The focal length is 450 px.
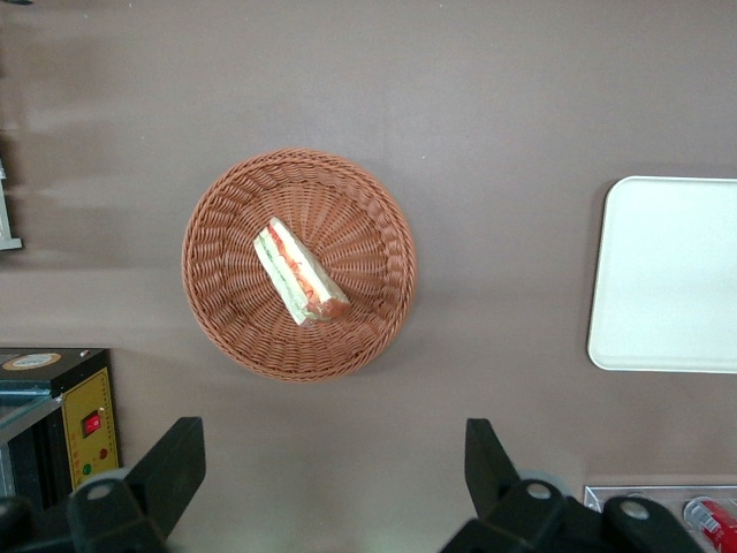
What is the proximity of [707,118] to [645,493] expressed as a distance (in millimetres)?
535

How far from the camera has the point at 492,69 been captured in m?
0.558

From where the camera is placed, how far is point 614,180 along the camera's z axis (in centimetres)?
58.1

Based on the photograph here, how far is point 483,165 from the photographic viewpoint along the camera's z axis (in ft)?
1.903

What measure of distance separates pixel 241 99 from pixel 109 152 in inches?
7.39

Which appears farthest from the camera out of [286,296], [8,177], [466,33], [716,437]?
[716,437]

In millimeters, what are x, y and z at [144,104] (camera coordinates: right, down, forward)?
(-292, -229, 570)

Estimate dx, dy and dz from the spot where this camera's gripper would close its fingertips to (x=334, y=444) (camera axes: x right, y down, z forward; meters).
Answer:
(-0.042, 0.185, 0.492)

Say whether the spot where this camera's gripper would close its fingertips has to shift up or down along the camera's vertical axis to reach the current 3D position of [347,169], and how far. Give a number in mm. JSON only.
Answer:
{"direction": "up", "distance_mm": 186}

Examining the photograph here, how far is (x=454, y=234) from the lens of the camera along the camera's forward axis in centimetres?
59.7

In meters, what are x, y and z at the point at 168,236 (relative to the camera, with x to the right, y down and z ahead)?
(-0.274, -0.062, 0.601)

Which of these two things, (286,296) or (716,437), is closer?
(286,296)

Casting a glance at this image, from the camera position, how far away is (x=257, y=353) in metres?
0.596

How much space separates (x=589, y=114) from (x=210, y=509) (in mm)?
776

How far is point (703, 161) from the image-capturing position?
57.5 centimetres

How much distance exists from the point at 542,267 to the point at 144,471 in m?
0.574

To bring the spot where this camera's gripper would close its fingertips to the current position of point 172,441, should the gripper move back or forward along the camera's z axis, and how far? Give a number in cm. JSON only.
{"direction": "back", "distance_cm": 3.5}

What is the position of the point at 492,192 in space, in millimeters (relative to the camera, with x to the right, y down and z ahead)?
(159, -118, 587)

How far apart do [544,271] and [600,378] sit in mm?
179

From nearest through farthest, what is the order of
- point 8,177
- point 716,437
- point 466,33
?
point 466,33, point 8,177, point 716,437

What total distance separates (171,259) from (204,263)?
66 mm

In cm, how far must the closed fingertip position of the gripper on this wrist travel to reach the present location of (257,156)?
43.7

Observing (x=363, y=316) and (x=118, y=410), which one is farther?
(x=118, y=410)

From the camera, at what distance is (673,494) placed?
0.664 meters

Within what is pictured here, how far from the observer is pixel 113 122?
1.884ft

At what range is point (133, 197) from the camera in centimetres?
59.2

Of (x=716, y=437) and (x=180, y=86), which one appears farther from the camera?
(x=716, y=437)
